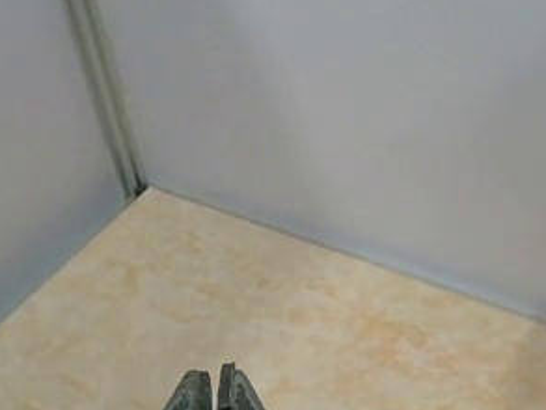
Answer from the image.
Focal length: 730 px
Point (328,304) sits 34 inches from the camera.
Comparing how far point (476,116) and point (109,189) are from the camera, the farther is point (109,189).
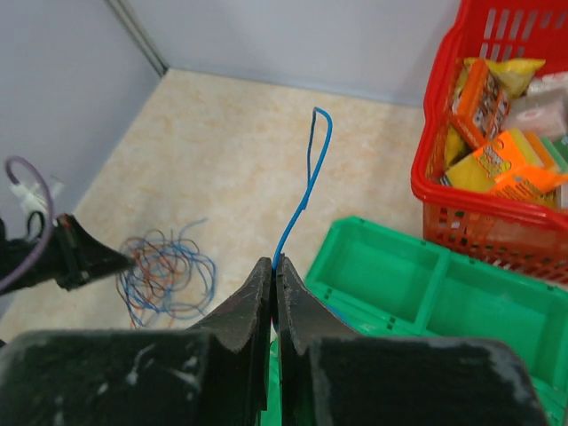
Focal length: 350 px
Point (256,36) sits 27 inches from the camera.
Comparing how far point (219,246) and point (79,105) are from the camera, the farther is point (79,105).
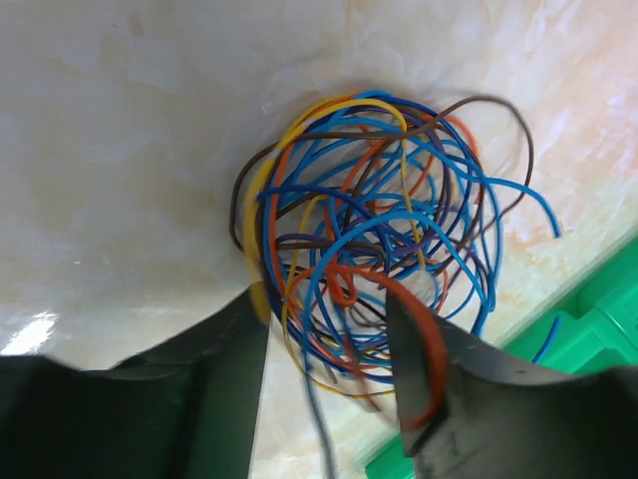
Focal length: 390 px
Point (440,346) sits 3 inches from the camera.
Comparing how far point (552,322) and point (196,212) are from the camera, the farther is point (552,322).
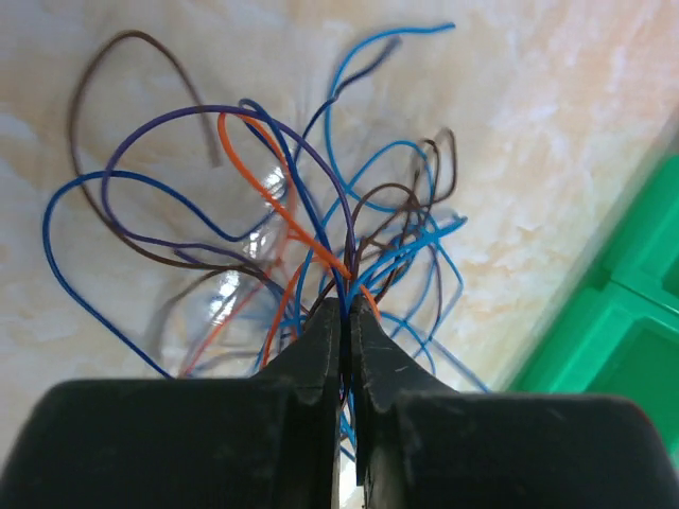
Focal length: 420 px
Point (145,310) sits 6 inches from the camera.
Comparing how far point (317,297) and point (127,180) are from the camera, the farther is point (317,297).
